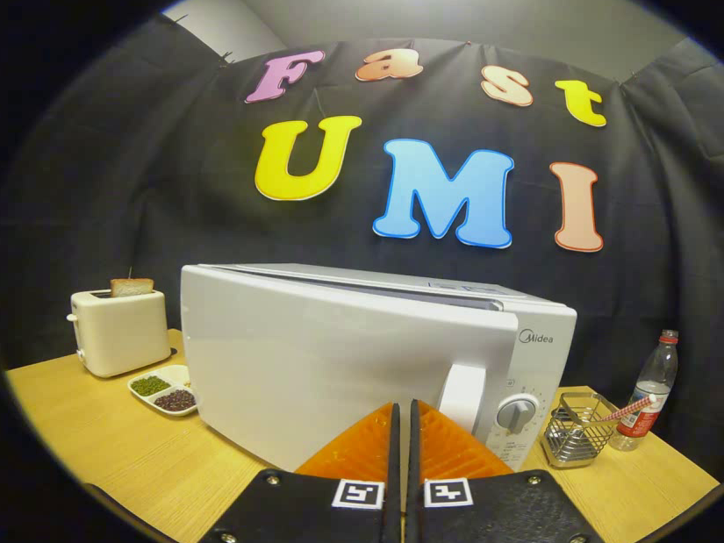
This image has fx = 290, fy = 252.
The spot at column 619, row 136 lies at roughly 22 inches from the camera.
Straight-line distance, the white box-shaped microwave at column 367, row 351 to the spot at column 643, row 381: 15 inches.
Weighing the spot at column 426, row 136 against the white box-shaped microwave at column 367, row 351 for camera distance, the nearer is the white box-shaped microwave at column 367, row 351.
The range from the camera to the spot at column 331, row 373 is 7 inches.
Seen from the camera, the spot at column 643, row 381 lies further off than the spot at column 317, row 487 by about 6 inches.
